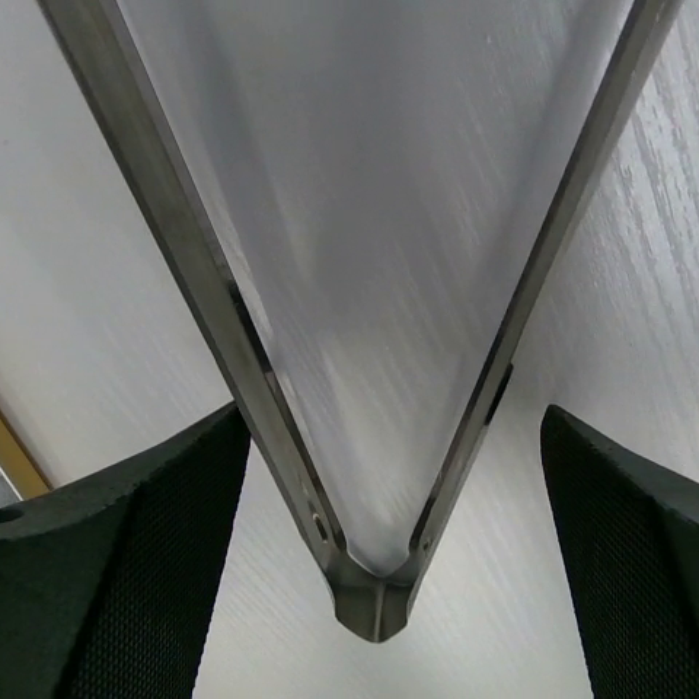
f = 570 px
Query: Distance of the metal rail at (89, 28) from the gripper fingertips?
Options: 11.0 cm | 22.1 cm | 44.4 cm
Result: 11.0 cm
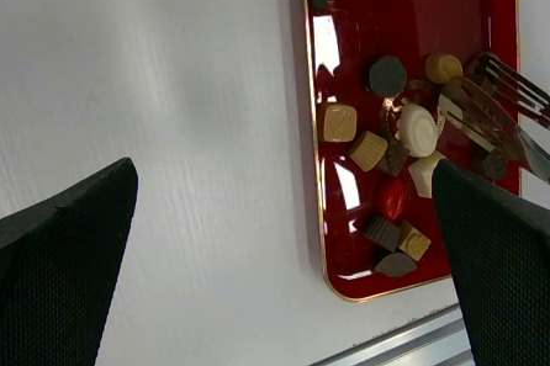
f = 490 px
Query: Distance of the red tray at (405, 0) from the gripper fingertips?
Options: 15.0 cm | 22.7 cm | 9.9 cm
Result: 22.7 cm
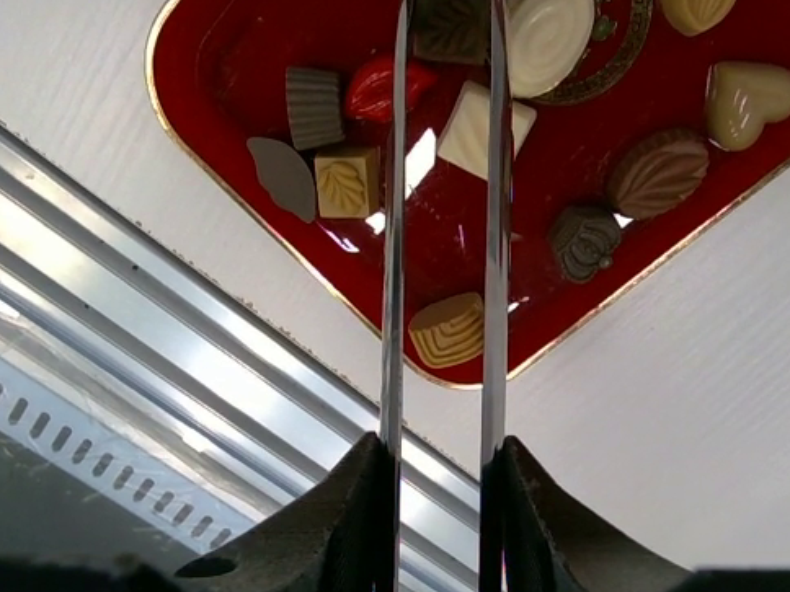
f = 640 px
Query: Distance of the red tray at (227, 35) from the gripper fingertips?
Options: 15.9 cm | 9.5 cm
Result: 15.9 cm
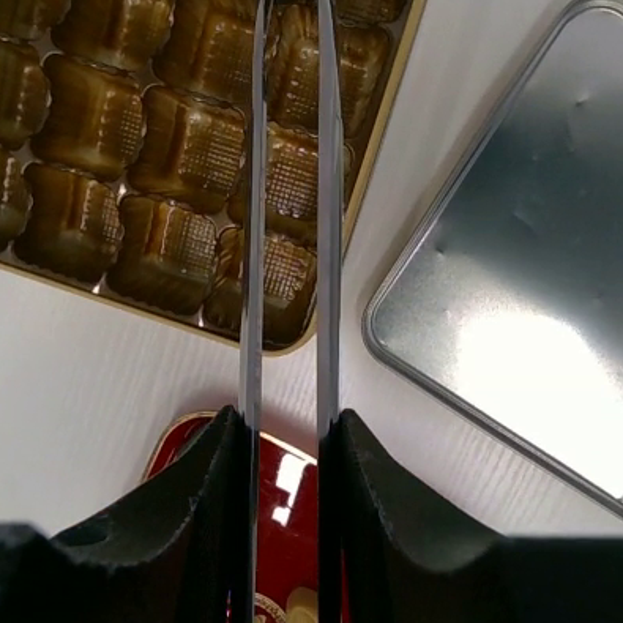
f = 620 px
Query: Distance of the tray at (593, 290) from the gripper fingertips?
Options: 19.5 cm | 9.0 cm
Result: 19.5 cm
